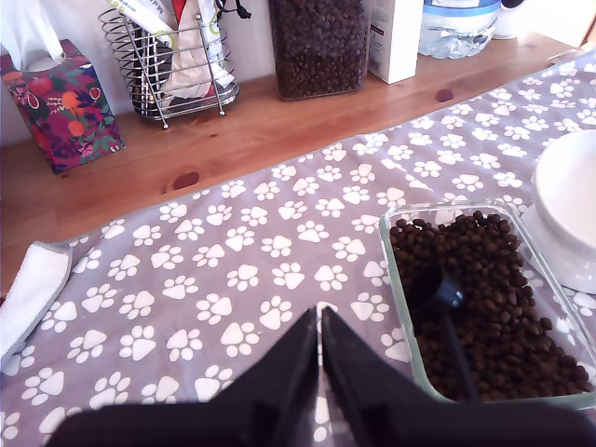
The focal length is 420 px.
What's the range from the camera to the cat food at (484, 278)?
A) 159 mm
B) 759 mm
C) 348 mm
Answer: C
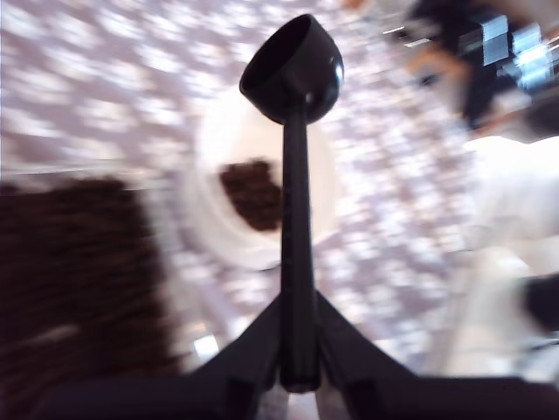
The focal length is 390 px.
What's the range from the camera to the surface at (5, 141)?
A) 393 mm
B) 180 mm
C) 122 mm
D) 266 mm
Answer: D
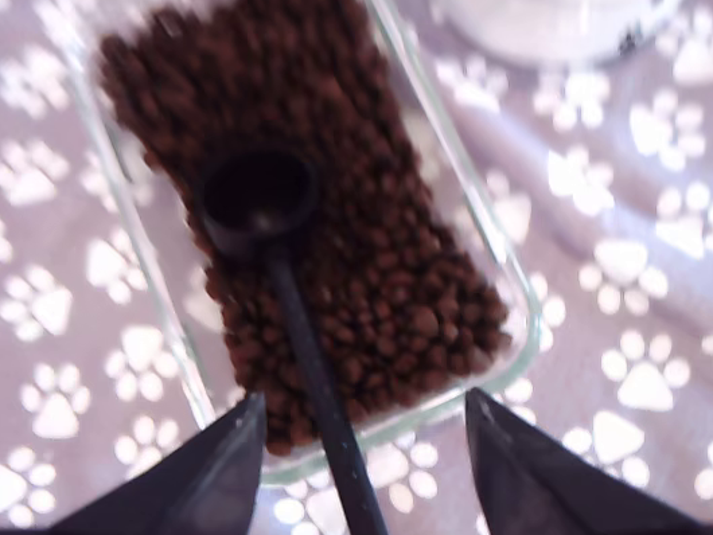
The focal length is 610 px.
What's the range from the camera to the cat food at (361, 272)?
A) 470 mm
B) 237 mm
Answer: B
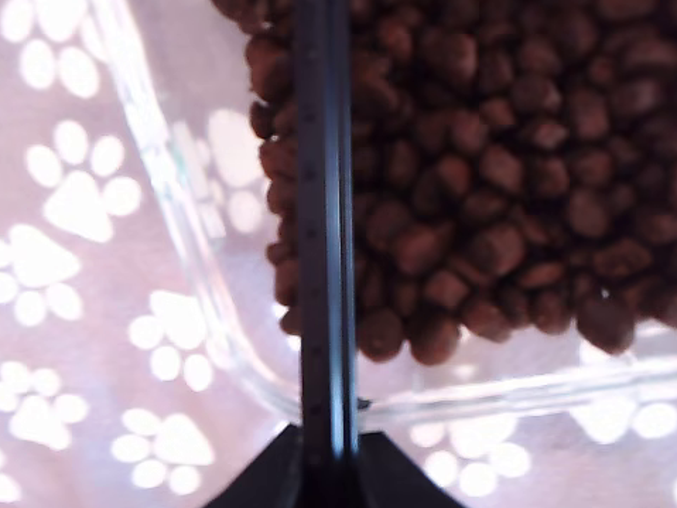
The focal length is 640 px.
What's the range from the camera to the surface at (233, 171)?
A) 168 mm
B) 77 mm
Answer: A
